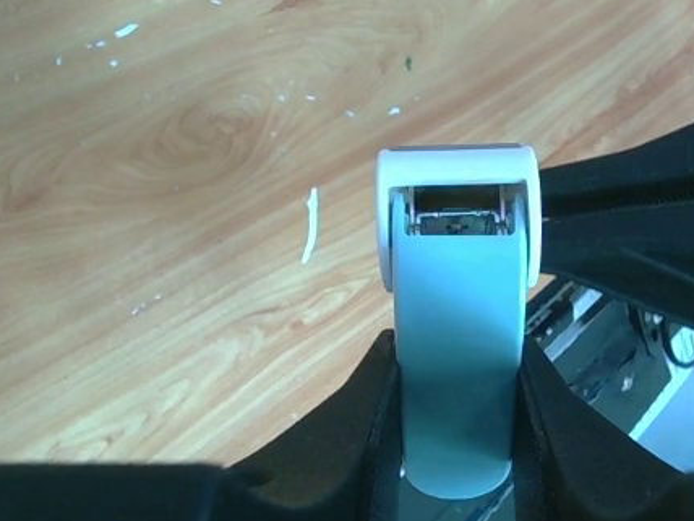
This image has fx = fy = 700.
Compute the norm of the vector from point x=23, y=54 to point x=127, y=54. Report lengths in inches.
1.3in.
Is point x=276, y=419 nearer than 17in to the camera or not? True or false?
True.
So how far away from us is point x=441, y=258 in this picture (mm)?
113mm.
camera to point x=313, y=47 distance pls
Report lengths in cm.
31.5cm.
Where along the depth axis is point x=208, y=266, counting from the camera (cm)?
29.7cm.
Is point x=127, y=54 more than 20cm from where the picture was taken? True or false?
True.
